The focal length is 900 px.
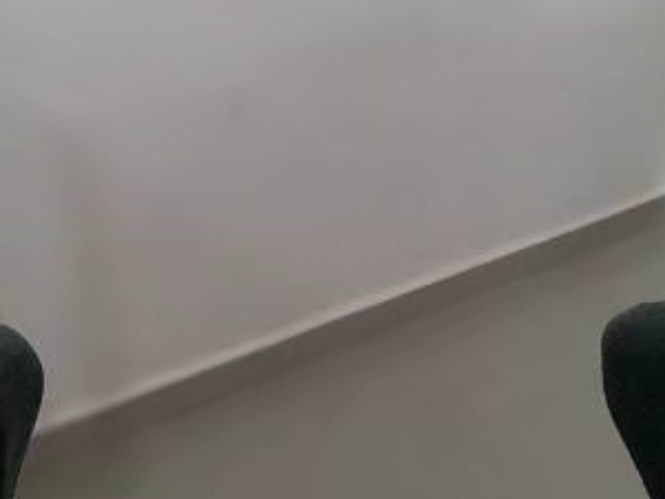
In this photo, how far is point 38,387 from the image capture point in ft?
0.354

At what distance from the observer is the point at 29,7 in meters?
0.824

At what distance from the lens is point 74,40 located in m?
0.862

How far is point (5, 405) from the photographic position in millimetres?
88

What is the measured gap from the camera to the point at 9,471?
91 mm

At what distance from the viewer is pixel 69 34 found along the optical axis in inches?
33.74

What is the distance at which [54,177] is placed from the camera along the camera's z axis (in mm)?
915

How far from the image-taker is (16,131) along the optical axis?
2.847ft
